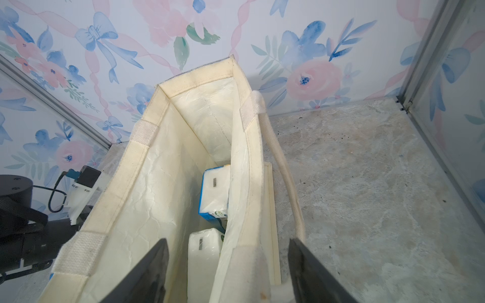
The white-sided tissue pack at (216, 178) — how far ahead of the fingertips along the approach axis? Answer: 22 centimetres
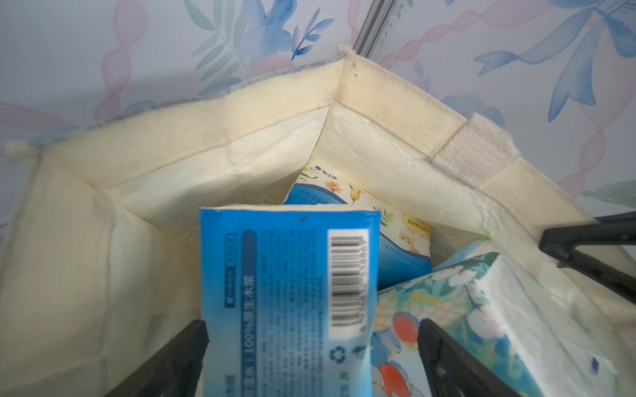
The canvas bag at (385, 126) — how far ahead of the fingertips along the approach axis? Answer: 9 centimetres
